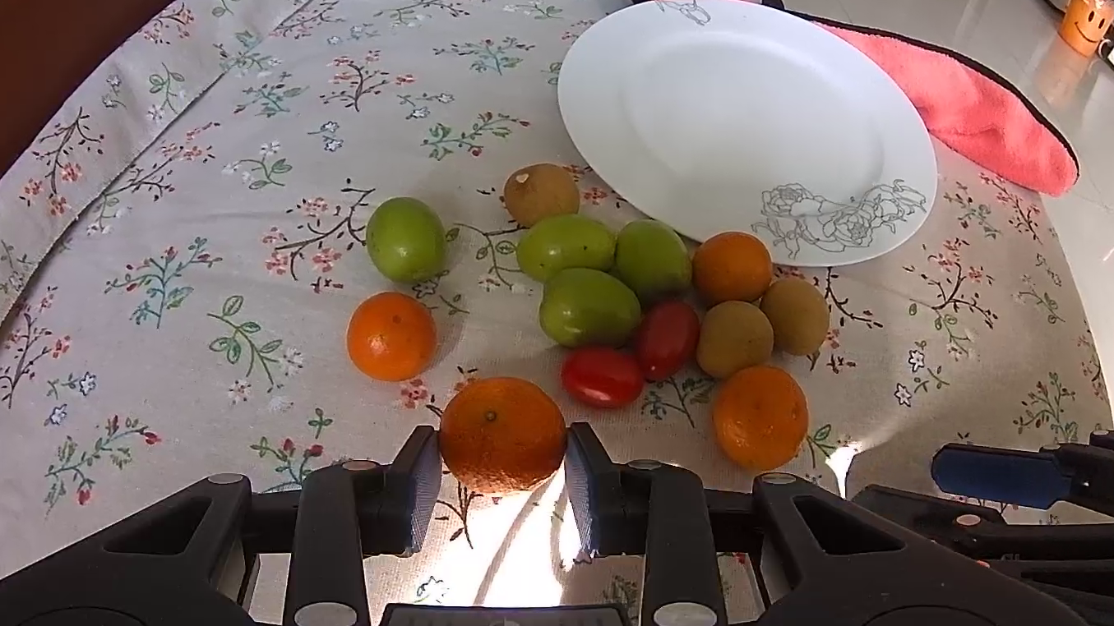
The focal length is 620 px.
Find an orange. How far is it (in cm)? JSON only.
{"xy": [503, 433], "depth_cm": 14.1}
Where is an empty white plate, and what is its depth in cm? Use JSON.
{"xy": [746, 127], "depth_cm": 29.5}
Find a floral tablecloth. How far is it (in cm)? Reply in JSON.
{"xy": [178, 185], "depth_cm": 27.1}
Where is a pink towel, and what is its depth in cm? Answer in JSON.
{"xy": [976, 94], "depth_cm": 29.3}
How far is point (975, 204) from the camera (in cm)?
28.7
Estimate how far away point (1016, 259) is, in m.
0.261
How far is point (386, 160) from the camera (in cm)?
28.0
